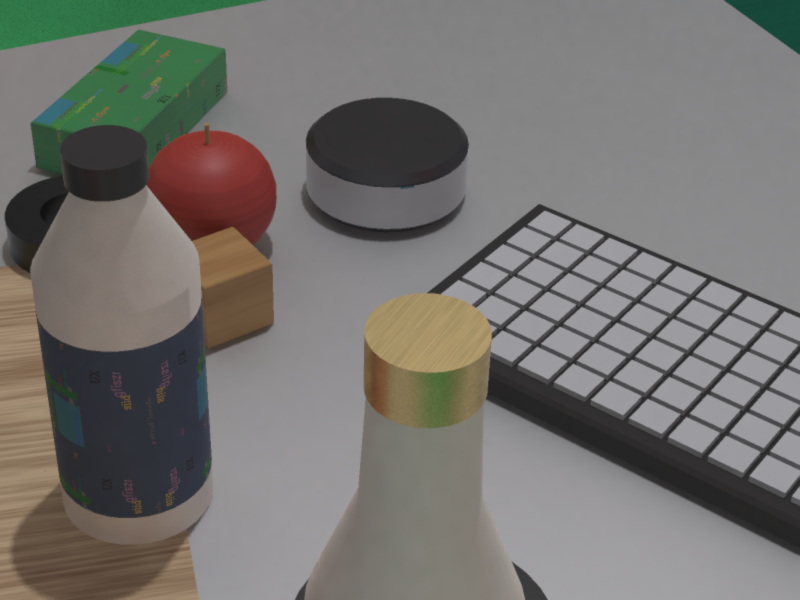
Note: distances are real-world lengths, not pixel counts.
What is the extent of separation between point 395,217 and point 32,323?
0.188m

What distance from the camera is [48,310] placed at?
0.564 meters

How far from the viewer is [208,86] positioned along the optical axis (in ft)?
2.911

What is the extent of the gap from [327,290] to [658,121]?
250 millimetres

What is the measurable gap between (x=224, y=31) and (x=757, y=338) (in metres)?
0.416

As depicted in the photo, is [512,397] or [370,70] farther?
[370,70]

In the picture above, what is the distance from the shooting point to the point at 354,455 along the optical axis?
67.1 cm

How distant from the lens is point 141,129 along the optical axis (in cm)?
82.4

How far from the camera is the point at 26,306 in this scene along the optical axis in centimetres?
74.6

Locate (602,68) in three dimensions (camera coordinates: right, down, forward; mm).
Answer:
(123, -140, 949)

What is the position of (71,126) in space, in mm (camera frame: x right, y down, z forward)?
(-173, -91, 823)

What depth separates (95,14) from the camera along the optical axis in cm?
240.7

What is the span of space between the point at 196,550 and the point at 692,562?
7.80 inches

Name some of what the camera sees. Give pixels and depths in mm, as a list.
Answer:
- box (136, 94): 851 mm
- bottle (123, 347): 564 mm

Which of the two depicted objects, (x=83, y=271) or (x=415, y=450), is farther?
(x=83, y=271)

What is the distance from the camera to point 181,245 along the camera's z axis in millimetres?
572

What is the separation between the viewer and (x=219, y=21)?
3.229 feet

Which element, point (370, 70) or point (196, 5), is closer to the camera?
point (370, 70)
